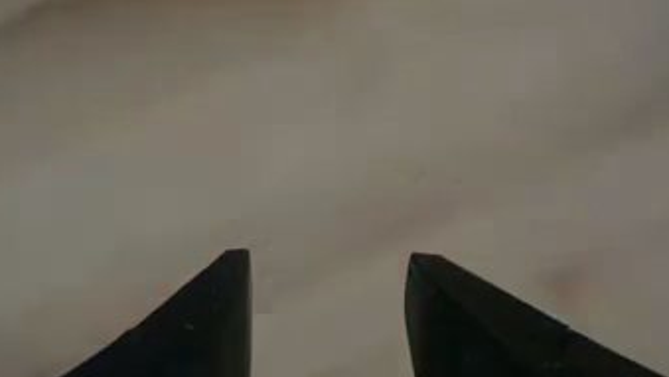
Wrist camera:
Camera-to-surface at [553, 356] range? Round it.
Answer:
7 cm.
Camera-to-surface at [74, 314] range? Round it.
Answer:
25 cm.
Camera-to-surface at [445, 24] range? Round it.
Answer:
23 cm.
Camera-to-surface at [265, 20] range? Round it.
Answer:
22 cm.
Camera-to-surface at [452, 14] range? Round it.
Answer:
23 cm.
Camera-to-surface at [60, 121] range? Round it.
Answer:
21 cm.
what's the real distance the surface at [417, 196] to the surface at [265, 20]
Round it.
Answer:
10 cm.
